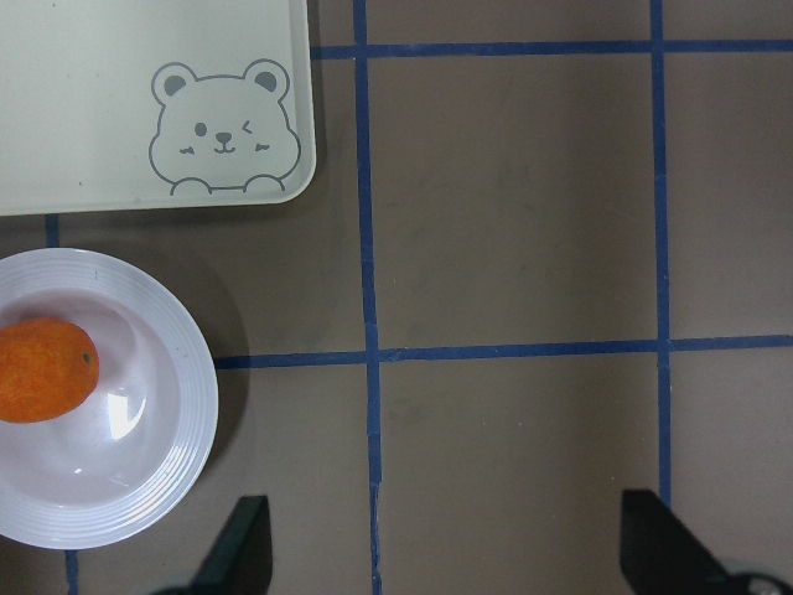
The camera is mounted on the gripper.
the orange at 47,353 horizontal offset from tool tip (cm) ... left by 25.1
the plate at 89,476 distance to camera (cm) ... 44.5
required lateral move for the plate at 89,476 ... left
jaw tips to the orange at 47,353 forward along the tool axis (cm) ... 23.0
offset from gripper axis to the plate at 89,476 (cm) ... left by 25.2, then down by 11.2
